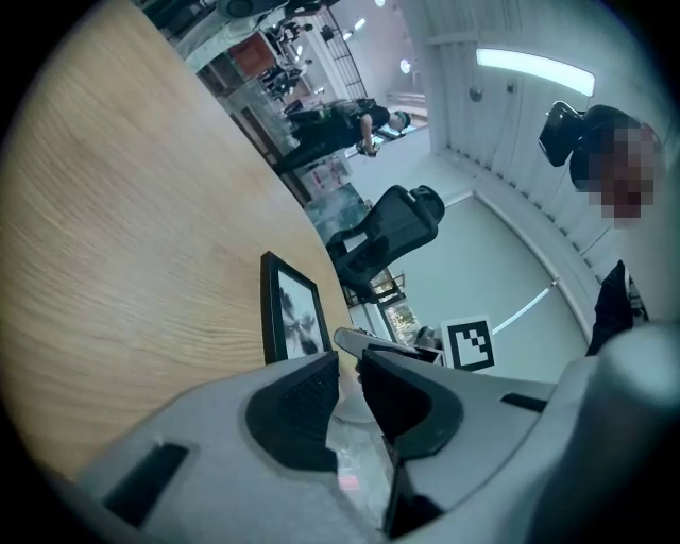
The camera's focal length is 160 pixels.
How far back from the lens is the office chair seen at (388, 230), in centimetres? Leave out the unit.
99

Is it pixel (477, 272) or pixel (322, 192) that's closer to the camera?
pixel (477, 272)

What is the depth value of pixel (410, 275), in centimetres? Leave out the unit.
207

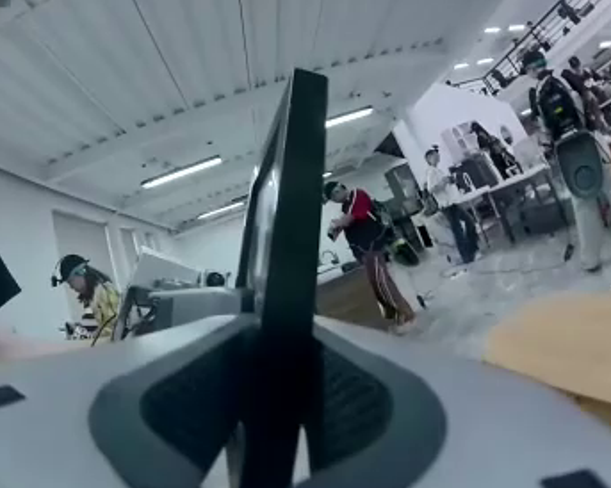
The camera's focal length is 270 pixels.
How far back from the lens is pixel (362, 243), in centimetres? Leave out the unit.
277

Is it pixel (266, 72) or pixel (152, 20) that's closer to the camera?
pixel (152, 20)

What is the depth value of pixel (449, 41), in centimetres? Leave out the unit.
296

